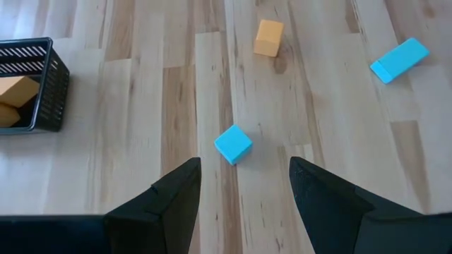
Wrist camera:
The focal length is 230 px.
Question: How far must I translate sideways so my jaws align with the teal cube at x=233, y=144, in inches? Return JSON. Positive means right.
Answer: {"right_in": -0.2}

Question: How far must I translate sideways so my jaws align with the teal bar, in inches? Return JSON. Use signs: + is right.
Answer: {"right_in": 7.6}

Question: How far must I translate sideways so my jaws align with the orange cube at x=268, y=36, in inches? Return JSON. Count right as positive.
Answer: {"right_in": 1.5}

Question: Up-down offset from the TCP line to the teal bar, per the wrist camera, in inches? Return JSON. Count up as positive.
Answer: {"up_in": 1.6}

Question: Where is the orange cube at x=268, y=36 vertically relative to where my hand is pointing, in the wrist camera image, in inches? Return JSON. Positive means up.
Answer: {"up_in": 2.6}

